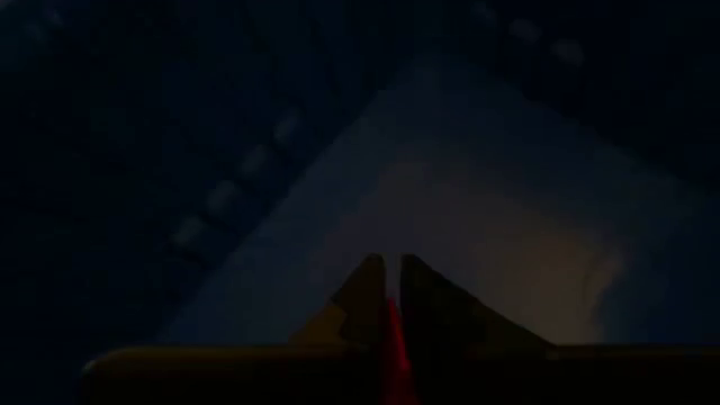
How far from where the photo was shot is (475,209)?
0.261 meters

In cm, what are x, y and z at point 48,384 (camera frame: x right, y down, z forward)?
(-19.9, 11.3, 22.8)

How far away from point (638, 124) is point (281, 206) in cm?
24.8

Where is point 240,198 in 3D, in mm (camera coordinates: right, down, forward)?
(-85, -5, 253)

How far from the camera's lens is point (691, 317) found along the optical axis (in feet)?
0.700

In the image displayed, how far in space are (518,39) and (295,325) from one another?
24.9 cm

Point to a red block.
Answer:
[393,336]

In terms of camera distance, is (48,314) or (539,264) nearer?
(48,314)

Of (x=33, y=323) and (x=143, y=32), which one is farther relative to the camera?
(x=33, y=323)

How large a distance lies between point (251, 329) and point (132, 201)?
0.123 m

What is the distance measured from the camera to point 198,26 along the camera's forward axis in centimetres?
15.7

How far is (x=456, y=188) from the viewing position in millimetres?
269

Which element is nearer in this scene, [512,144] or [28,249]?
[28,249]

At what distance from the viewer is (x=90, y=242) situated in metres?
0.187

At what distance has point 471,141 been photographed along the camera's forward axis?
277 millimetres

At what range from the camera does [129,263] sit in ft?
0.713

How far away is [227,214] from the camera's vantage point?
0.833 feet

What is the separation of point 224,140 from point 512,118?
205mm
